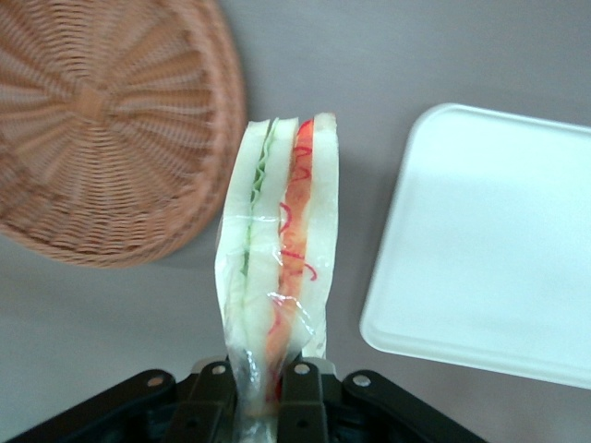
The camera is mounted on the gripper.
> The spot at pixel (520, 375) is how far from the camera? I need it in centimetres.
That's 40.5 centimetres.
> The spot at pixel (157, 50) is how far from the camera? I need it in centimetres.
That's 30.3 centimetres.
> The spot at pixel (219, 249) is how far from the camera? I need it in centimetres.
That's 13.4 centimetres.
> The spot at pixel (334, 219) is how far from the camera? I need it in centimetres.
That's 14.1 centimetres.
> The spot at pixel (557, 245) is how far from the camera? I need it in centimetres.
That's 35.0 centimetres.
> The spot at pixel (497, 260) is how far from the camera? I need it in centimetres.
That's 36.1 centimetres.
